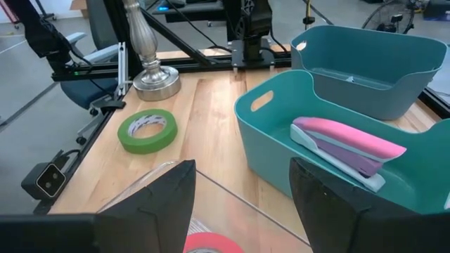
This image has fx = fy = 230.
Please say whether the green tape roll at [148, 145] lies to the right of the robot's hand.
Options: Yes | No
No
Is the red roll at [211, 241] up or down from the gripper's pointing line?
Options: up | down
down
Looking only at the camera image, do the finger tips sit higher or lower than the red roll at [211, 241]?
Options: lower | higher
higher
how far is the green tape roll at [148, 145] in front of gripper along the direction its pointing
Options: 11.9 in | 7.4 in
11.9 in
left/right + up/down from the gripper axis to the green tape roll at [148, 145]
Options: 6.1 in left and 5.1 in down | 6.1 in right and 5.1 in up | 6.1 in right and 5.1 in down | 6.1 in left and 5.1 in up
6.1 in left and 5.1 in down
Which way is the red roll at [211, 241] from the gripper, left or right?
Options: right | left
left
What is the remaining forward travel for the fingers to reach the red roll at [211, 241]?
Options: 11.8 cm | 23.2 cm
11.8 cm
